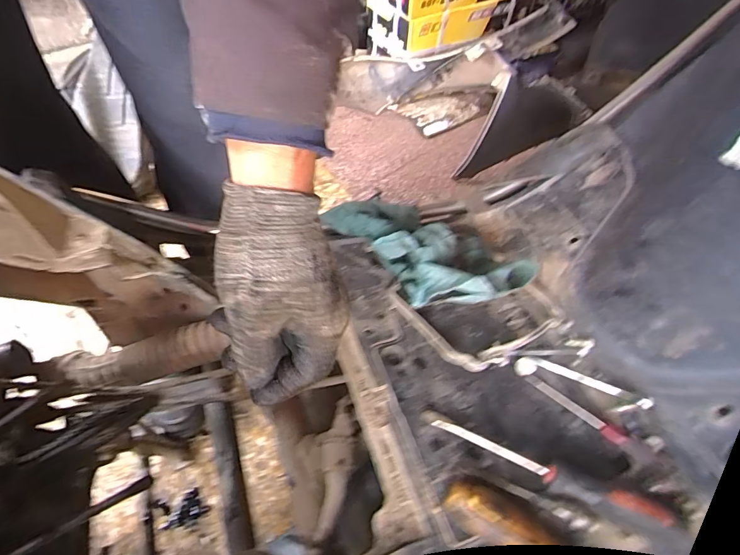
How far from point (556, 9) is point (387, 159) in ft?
1.99

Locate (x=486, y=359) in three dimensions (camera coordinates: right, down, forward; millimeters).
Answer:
(104, 73, 377)

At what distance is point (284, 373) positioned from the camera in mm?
258

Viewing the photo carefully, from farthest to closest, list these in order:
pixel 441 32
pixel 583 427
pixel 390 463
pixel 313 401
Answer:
pixel 441 32, pixel 313 401, pixel 583 427, pixel 390 463

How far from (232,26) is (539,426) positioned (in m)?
0.36

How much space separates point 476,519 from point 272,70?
0.30m

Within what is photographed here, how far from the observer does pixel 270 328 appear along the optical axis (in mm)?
219

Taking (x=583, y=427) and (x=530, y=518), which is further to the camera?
(x=583, y=427)

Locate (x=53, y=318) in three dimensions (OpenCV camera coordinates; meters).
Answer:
(-0.564, 0.073, 0.754)

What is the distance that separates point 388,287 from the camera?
417 millimetres

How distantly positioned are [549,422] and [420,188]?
681 mm

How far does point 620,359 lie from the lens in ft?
1.27

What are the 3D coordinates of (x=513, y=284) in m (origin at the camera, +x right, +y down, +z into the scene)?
(0.129, 0.006, 0.381)

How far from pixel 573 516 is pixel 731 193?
0.26m

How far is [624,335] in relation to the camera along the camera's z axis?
39.2 centimetres

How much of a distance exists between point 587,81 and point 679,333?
3.487ft

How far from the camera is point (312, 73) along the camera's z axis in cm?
20.9

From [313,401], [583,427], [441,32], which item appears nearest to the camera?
[583,427]

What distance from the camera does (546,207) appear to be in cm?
49.8

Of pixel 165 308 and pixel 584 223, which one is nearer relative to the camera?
pixel 165 308

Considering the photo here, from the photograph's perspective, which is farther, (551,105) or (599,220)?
(551,105)

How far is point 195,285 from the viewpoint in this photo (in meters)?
0.32

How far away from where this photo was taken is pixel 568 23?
1.11 m
